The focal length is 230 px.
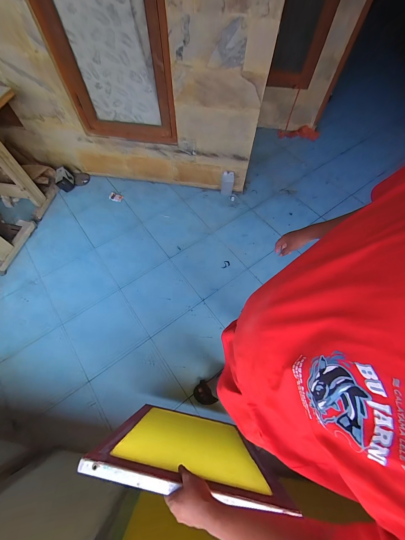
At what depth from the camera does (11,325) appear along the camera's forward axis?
4.555 feet

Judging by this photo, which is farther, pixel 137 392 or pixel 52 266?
pixel 52 266

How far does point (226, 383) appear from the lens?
52.7 cm

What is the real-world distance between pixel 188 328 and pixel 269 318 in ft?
3.748

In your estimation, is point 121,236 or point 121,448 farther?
point 121,236

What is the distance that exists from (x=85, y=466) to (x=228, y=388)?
34.6cm

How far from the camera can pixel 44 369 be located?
1288 millimetres

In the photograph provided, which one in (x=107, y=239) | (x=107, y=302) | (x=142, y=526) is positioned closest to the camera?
(x=142, y=526)

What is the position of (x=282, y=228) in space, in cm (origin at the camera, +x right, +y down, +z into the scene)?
(62.5, -32.3, 176.6)

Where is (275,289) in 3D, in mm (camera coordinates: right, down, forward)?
(113, 31, 349)

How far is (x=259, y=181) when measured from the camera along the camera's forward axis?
2.016 metres

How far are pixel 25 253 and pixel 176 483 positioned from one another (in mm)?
1709

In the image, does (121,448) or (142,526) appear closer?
(121,448)

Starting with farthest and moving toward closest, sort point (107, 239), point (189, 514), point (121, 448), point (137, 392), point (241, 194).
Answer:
point (241, 194) > point (107, 239) > point (137, 392) > point (121, 448) > point (189, 514)

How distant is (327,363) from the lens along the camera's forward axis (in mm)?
215

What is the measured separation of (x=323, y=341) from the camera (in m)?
0.226

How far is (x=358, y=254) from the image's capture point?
0.227 metres

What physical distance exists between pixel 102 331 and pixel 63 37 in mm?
1615

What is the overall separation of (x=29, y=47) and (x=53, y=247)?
3.674ft

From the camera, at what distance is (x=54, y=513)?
29.88 inches

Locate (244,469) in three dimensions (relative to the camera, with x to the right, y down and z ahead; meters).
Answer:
(0.111, 0.528, 0.599)

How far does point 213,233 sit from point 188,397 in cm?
113.3

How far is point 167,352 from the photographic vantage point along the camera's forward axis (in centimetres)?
133.1
